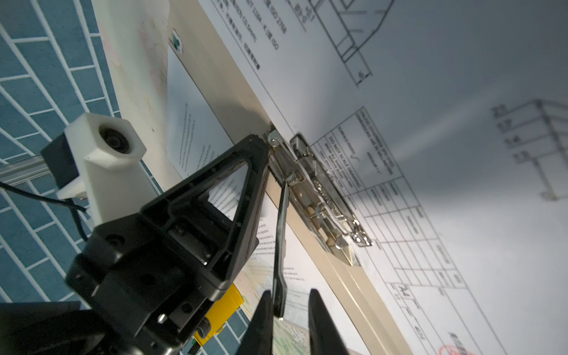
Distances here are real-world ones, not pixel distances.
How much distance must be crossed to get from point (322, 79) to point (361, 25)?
2.3 centimetres

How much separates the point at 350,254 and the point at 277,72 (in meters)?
0.111

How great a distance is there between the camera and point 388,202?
94 millimetres

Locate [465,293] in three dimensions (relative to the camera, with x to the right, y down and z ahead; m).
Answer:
(0.079, 0.045, 0.089)

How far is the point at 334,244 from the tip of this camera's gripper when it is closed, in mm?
55

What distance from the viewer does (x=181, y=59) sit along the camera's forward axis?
157mm

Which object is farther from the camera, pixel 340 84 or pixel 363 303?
pixel 363 303

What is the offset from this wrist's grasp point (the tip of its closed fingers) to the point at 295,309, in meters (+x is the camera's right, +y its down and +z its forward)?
(0.010, 0.096, 0.157)

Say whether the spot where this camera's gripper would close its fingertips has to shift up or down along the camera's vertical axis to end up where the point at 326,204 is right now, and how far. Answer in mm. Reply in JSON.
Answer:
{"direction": "up", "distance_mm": 39}

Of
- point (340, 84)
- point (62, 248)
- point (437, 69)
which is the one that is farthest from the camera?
point (62, 248)

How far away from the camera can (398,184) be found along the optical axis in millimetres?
86

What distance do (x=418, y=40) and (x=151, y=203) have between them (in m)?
0.133

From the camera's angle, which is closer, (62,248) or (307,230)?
(307,230)

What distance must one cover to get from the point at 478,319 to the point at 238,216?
0.404ft

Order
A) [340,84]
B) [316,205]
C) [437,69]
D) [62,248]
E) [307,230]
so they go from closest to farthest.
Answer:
[437,69]
[340,84]
[316,205]
[307,230]
[62,248]

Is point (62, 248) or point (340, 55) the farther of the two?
point (62, 248)

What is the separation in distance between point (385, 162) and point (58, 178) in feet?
0.606

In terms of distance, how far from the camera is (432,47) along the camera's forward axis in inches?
2.36

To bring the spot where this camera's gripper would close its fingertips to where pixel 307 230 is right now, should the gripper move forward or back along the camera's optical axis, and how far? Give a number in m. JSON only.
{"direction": "forward", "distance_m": 0.056}

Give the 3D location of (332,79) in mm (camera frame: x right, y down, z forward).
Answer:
(19, -42, 84)

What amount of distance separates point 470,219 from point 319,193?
6.9 centimetres

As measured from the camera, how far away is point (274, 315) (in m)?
0.095

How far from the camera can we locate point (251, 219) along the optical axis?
0.374ft

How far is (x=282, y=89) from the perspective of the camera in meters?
0.104

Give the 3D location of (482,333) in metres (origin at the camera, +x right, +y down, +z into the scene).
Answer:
(0.091, 0.065, 0.092)

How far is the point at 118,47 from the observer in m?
0.253

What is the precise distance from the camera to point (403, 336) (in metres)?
0.132
